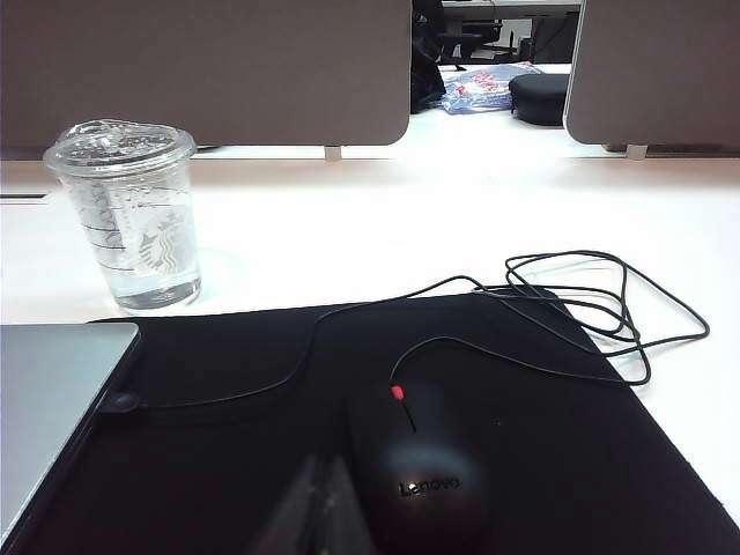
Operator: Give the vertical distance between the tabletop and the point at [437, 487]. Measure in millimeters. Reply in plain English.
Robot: It's 29 mm up.
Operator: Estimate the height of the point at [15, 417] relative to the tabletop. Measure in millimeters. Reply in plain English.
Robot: Its height is 24 mm.
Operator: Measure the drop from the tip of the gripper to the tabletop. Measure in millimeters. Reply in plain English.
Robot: The tips are 149 mm up.
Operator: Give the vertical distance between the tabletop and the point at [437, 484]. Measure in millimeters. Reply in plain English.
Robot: Its height is 30 mm.
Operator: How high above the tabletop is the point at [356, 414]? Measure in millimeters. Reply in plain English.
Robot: It's 22 mm up.
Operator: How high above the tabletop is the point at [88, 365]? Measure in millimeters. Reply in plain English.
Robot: It's 24 mm up.
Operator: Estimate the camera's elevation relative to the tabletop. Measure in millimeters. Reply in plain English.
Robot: It's 229 mm up.
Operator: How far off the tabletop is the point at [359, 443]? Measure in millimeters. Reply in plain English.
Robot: It's 24 mm up.
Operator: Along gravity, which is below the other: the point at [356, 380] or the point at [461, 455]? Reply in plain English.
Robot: It's the point at [356, 380].
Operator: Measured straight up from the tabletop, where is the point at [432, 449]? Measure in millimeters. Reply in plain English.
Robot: It's 31 mm up.
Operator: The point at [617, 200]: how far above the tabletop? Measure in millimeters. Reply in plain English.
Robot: It's 0 mm up.
